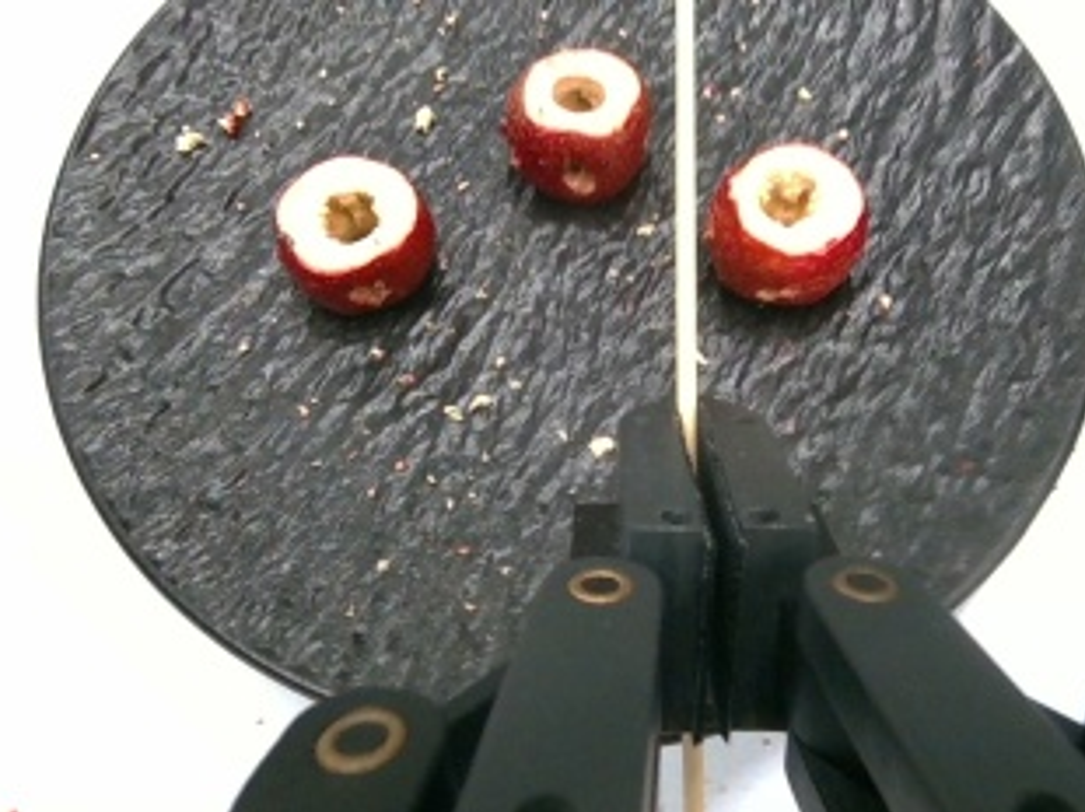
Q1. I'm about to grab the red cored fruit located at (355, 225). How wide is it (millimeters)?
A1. 28 millimeters

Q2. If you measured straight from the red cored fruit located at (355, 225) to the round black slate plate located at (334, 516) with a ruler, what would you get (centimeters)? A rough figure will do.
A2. 6 centimeters

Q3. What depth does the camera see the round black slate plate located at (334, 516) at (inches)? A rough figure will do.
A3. 5 inches

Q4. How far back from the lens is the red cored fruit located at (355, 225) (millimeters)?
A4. 153 millimeters

